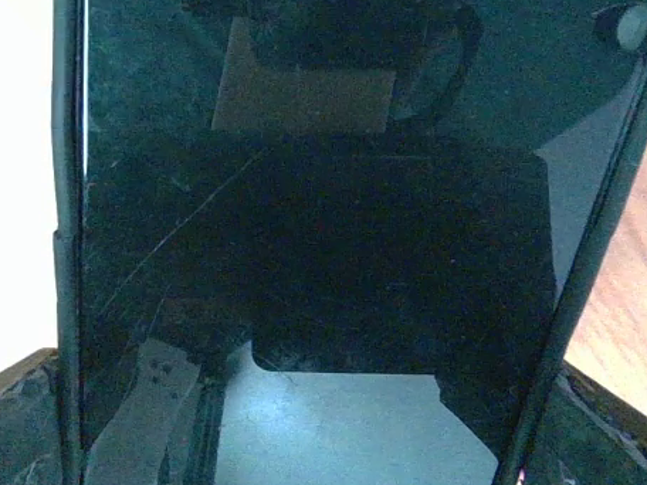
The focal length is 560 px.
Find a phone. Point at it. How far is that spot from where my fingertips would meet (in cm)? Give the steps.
Where the fingertips would meet: at (299, 375), depth ≈ 9.6 cm
Phone: at (362, 78), depth ≈ 7.4 cm
Forward = object depth − fingertip depth = 7.4 − 9.6 = -2.2 cm
Right of the fingertips ≈ 0.8 cm
Down from the fingertips ≈ -4.7 cm
Straight-line distance = √(forward² + right² + down²) = √((-2.2)² + 0.8² + (-4.7)²) = 5.3 cm
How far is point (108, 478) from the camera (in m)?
0.090
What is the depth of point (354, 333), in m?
0.085
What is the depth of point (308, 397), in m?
0.087
